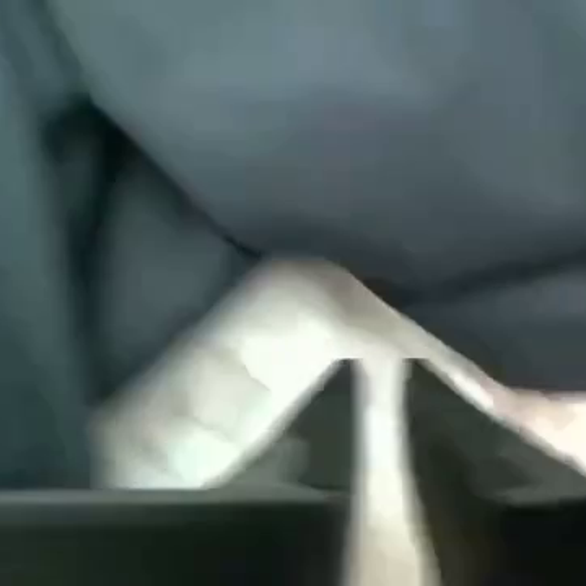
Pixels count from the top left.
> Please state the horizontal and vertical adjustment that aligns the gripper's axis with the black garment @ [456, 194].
You'd move 1.5 cm to the right and 3.8 cm up.
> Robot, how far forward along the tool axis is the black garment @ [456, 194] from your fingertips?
Around 1.0 cm to go.
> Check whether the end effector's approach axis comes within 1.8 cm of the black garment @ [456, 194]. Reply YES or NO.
NO
